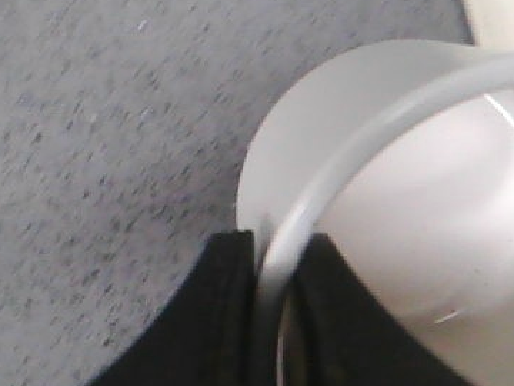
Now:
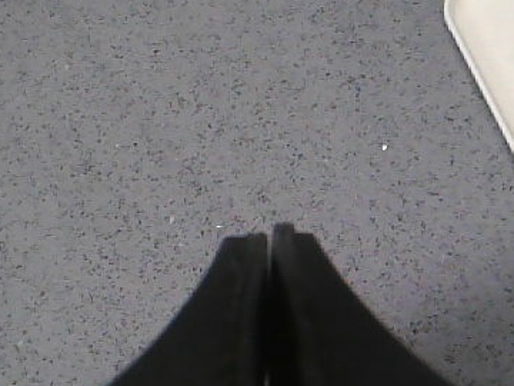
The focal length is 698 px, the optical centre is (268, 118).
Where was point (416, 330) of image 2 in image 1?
hidden
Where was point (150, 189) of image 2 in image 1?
out of view
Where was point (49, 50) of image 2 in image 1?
out of view
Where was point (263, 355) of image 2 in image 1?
on the gripper
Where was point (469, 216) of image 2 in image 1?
hidden
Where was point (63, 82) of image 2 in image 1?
out of view
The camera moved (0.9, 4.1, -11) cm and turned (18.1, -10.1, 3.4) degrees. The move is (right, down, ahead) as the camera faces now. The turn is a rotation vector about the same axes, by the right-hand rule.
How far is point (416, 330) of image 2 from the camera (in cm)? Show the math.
Same point in image 1: hidden, so can't triangulate
Depth ≈ 37.1 cm
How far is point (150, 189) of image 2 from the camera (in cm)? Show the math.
Same point in image 1: out of view, so can't triangulate
Depth ≈ 46.8 cm
